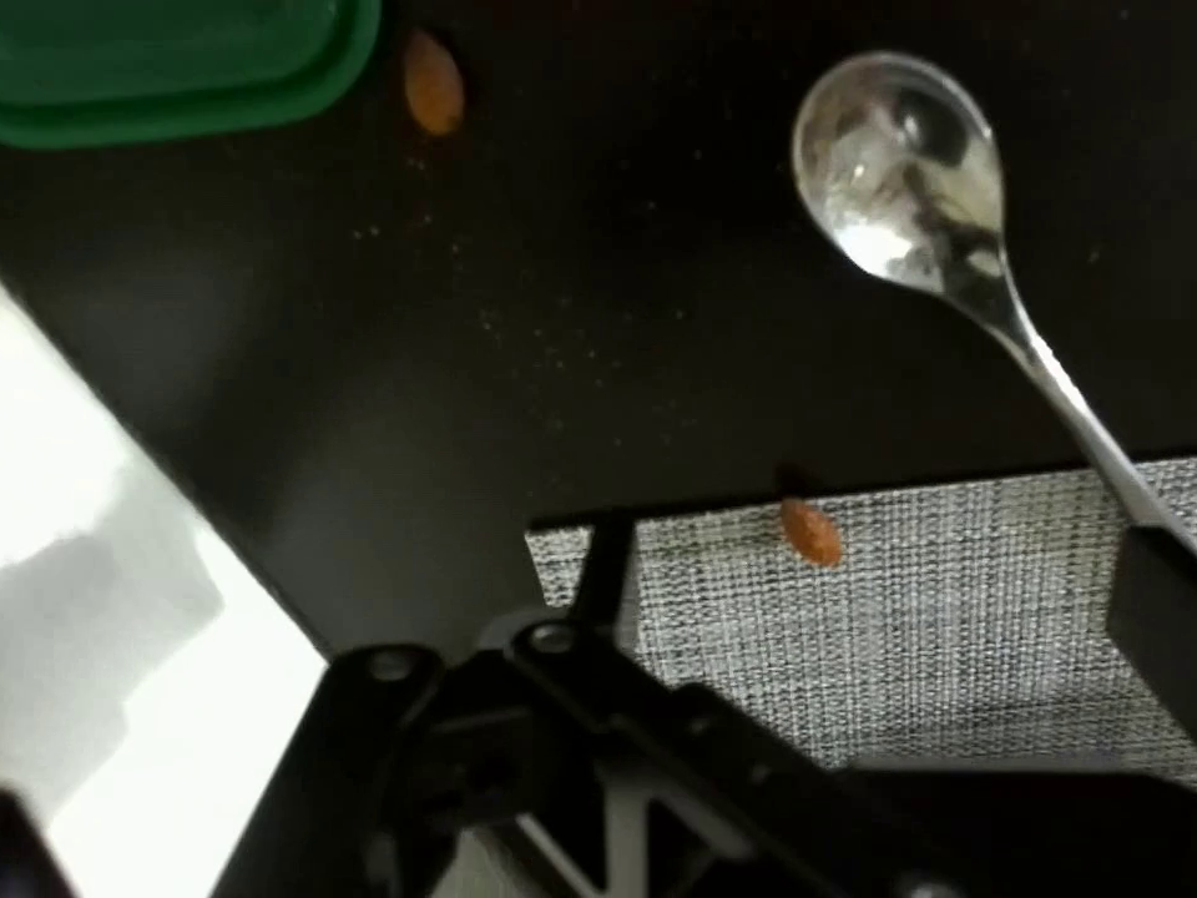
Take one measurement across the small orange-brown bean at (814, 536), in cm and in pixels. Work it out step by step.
Physical span ≈ 2.0 cm
Endpoints: (781, 503), (839, 561)
Span in pixels = sqrt((839 - 781)^2 + (561 - 503)^2) = 82 px
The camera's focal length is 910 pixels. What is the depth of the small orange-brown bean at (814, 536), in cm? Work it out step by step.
Depth = focal length * physical span / span in pixels = 910 * 2.0 / 82 = 22.2 cm
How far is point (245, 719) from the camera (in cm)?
21.3
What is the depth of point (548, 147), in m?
0.17
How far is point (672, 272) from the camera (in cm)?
18.6
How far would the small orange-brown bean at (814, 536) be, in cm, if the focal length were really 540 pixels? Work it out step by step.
Depth = focal length * physical span / span in pixels = 540 * 2.0 / 82 = 13.2 cm
